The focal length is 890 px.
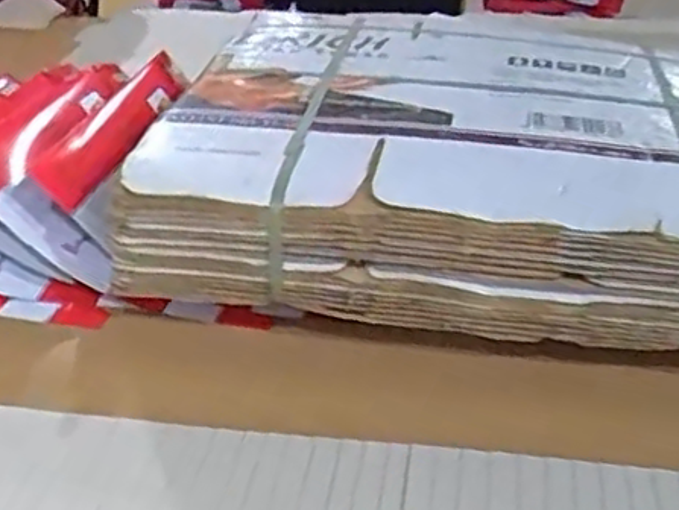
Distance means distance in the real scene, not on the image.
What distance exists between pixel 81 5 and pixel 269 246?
1280mm

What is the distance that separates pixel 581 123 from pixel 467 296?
19.8cm

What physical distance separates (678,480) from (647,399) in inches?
3.42

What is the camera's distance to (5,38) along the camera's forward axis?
4.650ft

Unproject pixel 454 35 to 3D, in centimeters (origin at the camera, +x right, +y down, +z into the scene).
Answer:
(11.6, -22.1, 89.5)

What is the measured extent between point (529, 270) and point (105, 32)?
1.02m

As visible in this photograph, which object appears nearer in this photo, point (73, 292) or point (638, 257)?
point (638, 257)

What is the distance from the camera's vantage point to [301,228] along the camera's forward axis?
0.61m

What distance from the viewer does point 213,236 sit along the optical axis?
2.067 feet

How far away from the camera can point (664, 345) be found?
60.4 cm

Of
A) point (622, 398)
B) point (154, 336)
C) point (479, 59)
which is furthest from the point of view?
point (479, 59)

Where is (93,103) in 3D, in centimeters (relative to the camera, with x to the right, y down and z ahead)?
(-23.2, -14.3, 85.6)

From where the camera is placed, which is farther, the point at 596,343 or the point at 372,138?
the point at 372,138

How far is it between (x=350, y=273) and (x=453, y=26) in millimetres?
419

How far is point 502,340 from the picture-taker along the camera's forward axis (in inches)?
24.83

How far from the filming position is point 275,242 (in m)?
0.62

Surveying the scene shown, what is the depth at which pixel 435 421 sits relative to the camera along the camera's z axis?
0.61 m

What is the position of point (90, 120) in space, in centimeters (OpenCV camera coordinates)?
(-23.2, -12.6, 84.5)

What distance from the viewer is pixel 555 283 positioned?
0.60m

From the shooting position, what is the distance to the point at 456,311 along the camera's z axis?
2.045 feet

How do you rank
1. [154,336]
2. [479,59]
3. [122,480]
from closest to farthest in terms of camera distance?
[122,480] → [154,336] → [479,59]

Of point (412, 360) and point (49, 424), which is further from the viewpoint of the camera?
point (412, 360)

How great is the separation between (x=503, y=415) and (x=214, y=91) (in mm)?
385
